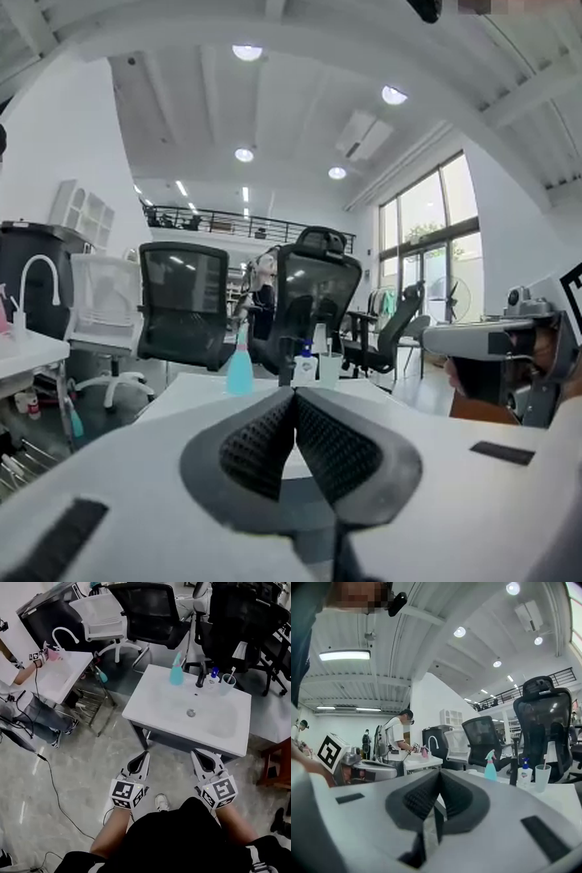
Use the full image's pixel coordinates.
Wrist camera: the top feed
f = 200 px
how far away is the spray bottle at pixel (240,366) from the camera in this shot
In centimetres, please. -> 56.1cm
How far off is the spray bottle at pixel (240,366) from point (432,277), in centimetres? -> 513.1cm
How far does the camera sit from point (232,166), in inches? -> 214.4in
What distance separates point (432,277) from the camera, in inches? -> 165.8in
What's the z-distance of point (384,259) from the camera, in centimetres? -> 597.7cm
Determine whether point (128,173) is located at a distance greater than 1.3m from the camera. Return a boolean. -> true
